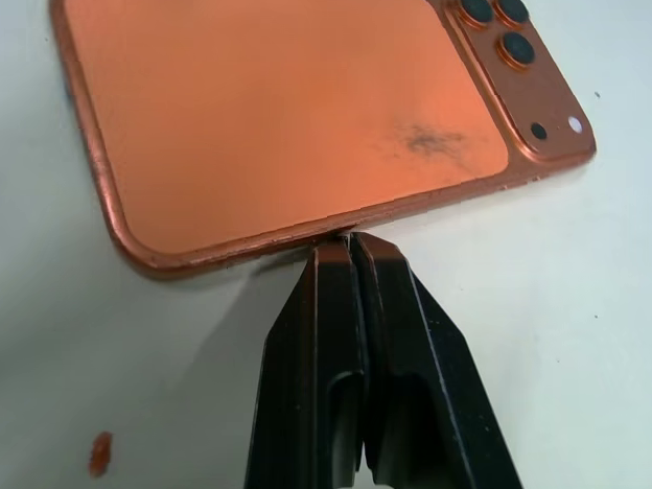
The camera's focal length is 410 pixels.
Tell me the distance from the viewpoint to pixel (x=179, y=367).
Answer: Around 8.3 centimeters.
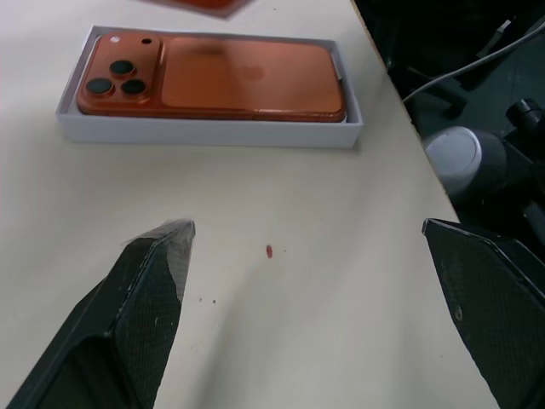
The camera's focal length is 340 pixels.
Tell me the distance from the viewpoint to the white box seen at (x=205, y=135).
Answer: Around 21.1 centimeters.
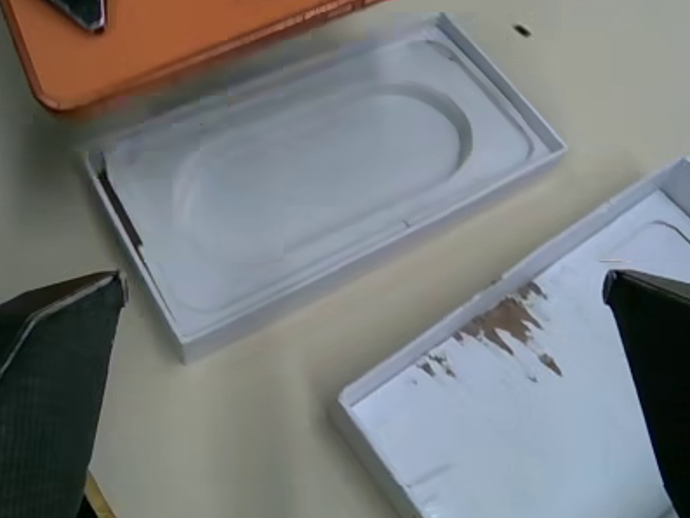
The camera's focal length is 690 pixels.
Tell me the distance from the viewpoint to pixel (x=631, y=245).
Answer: Around 29.8 centimeters.
